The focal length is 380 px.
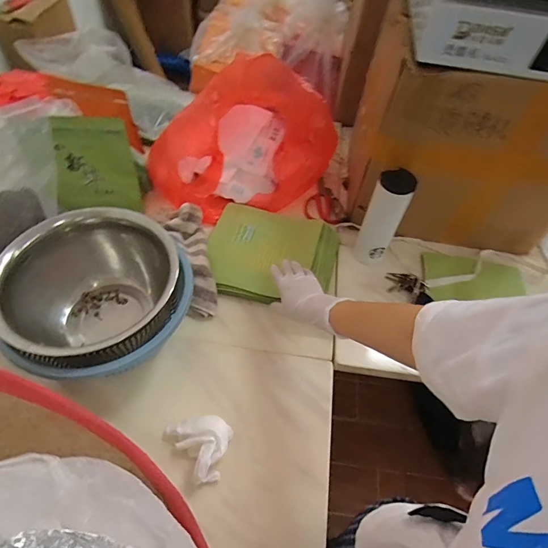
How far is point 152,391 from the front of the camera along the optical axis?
652 mm

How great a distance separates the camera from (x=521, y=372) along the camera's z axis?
0.239m

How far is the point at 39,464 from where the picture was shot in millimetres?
320

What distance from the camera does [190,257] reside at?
0.730 metres

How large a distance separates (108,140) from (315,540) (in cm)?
80.5

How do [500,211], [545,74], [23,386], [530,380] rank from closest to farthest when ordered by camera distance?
[530,380], [23,386], [545,74], [500,211]

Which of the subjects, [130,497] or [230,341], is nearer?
[130,497]

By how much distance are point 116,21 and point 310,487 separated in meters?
2.570

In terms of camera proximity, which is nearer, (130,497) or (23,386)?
(130,497)

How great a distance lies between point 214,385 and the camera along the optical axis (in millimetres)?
667

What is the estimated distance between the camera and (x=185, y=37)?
2.355m

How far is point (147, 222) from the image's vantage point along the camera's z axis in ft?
2.248

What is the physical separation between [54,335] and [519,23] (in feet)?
2.774

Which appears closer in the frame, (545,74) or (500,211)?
(545,74)

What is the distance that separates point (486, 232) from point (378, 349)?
597mm

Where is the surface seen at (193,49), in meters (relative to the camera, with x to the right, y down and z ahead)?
(-0.249, -0.698, 1.179)

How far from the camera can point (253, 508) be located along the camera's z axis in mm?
564

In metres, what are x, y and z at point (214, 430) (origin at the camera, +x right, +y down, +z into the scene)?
(-0.090, 0.238, 0.578)

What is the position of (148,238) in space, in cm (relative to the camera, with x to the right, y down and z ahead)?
(-22.6, -6.4, 68.2)

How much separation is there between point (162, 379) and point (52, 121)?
54.3 centimetres

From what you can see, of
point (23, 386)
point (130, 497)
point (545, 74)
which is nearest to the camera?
point (130, 497)

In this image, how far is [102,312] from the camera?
0.733 m

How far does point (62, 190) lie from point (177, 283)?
1.318 ft
